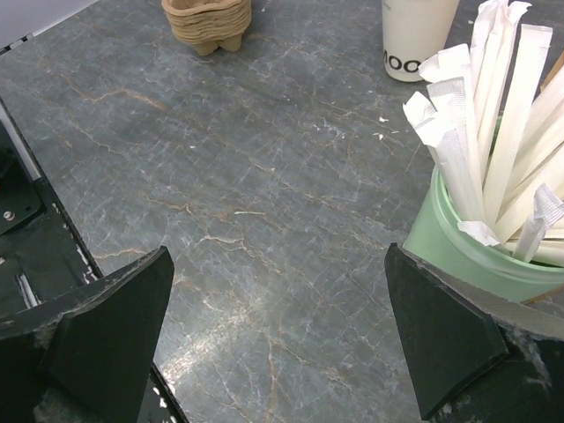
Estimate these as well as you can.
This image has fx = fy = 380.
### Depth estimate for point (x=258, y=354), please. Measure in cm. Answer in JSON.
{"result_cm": 34.2}

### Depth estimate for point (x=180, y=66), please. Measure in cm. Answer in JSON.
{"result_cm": 52.7}

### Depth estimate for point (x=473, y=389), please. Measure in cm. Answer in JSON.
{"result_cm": 8.2}

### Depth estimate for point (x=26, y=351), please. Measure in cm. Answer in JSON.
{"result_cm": 6.5}

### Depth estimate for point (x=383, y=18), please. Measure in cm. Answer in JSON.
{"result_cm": 42.4}

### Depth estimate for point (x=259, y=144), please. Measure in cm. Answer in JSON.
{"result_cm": 44.9}

